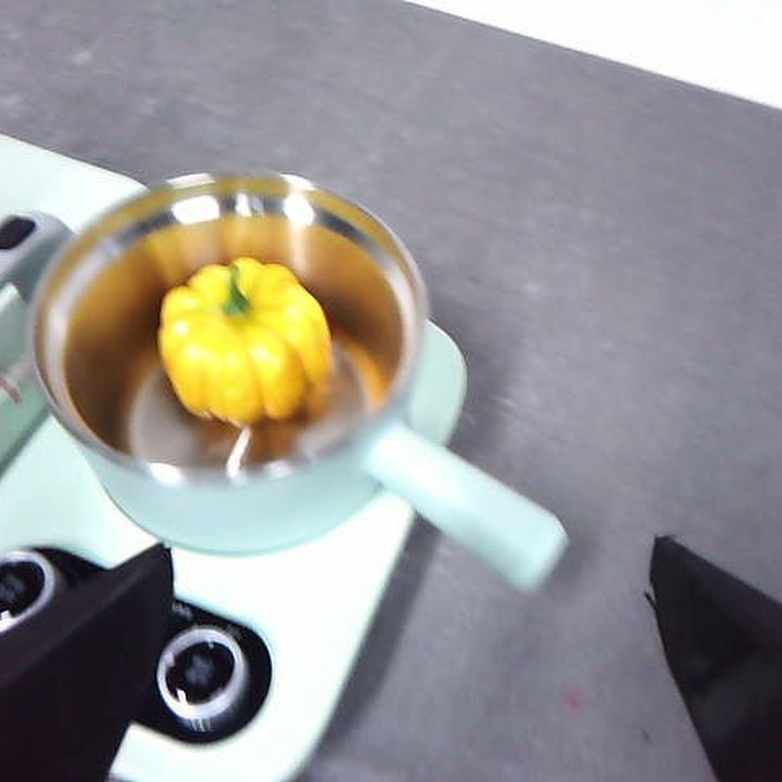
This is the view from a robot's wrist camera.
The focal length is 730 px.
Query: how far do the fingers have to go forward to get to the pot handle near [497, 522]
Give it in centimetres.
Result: 13.7 centimetres.
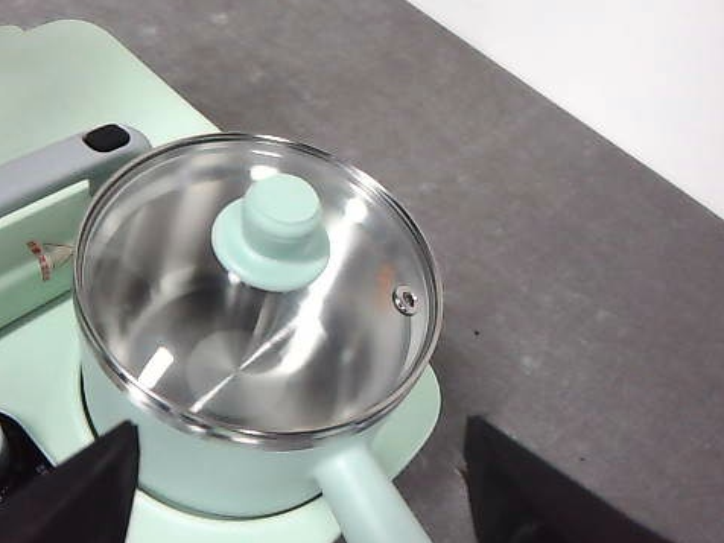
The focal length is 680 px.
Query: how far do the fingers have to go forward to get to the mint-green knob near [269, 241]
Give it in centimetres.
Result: 14.2 centimetres.
